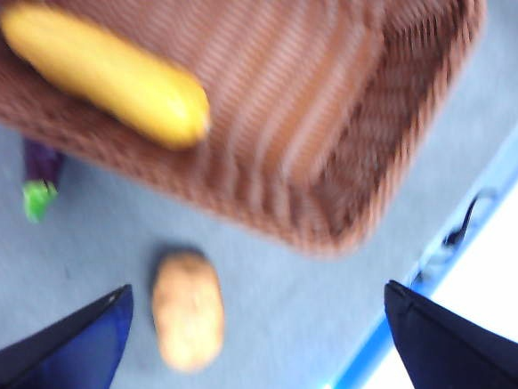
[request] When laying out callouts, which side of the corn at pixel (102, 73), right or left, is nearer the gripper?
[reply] right
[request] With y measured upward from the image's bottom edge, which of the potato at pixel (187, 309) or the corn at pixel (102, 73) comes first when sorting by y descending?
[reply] the corn
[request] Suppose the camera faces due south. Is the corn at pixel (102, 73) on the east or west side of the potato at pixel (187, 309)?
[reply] east
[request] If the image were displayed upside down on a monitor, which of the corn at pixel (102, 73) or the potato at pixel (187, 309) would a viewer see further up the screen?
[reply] the potato
